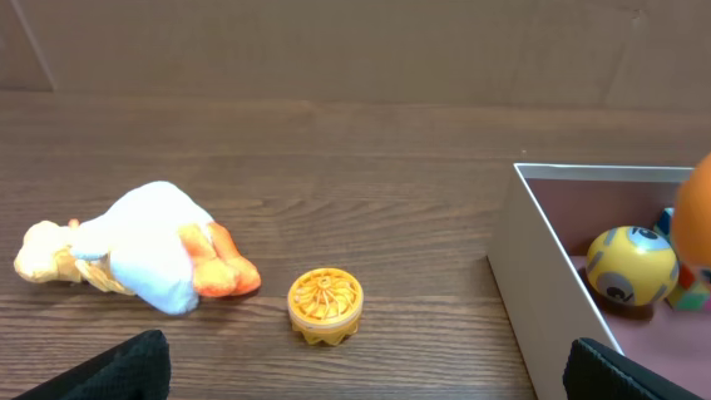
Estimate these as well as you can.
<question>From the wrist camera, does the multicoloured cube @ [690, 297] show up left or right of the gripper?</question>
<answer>right</answer>
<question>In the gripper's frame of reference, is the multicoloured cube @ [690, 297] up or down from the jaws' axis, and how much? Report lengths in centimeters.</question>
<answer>down by 12.0 centimeters</answer>
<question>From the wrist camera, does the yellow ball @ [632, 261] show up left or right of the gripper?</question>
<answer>right</answer>
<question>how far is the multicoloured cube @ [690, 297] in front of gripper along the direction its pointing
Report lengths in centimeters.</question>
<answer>17.0 centimeters</answer>
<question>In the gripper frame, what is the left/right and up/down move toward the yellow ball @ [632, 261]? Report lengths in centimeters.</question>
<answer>right by 18.0 centimeters and down by 8.3 centimeters</answer>
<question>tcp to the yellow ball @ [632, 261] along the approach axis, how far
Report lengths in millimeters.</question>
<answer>162 millimeters</answer>
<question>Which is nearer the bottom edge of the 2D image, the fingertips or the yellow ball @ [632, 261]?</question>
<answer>the fingertips</answer>
